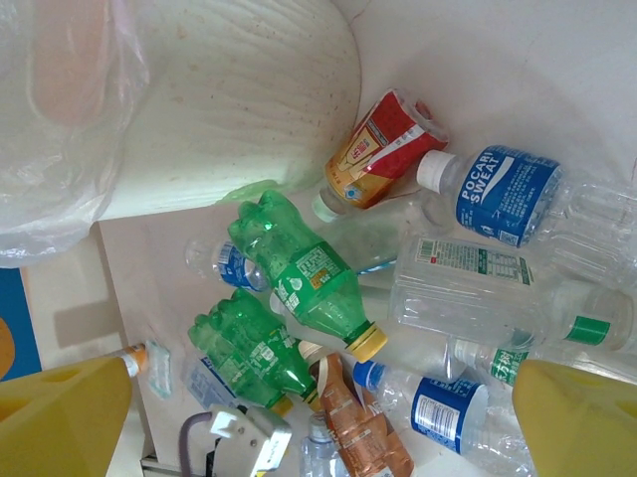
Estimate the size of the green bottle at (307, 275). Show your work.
Physical span ≈ 16.1 cm
Opposite edges: (244, 203), (374, 352)
Span in the image = √((374 - 244)² + (352 - 203)²) = 198 px
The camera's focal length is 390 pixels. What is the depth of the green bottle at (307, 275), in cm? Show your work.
Distance = focal length × physical span / span in the image = 390 × 16.1 / 198 = 31.7 cm
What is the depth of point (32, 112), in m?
0.16
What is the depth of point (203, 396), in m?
0.50
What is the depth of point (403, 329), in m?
0.31
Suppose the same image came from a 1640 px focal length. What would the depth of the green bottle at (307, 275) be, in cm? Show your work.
Distance = focal length × physical span / span in the image = 1640 × 16.1 / 198 = 133.4 cm
